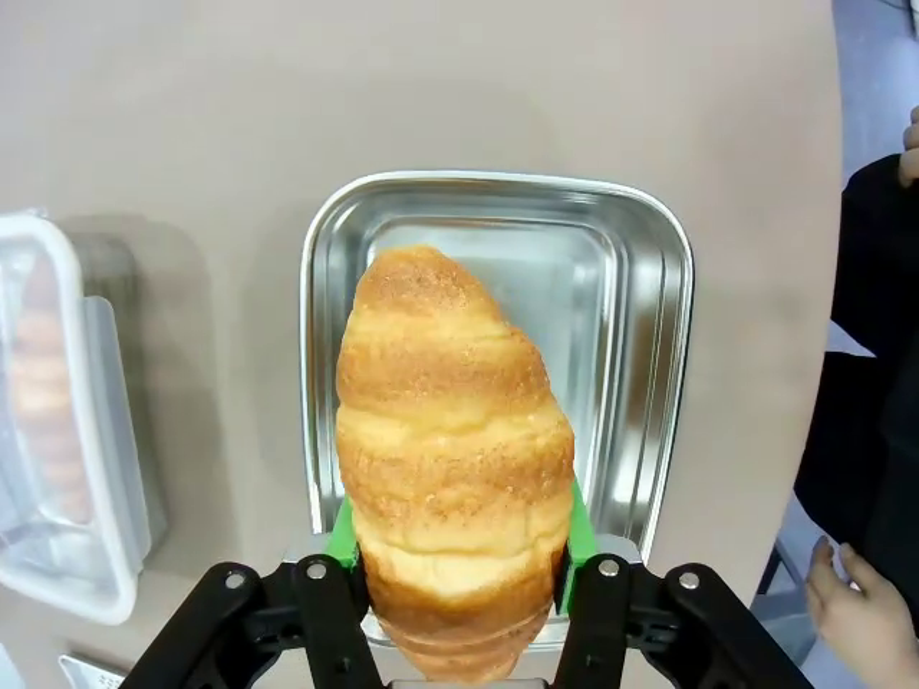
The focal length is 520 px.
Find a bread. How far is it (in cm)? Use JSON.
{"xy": [454, 437], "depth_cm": 9.9}
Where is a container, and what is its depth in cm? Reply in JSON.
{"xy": [585, 261], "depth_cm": 20.7}
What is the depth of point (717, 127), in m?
0.20
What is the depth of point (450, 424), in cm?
9.9
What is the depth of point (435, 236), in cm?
20.8
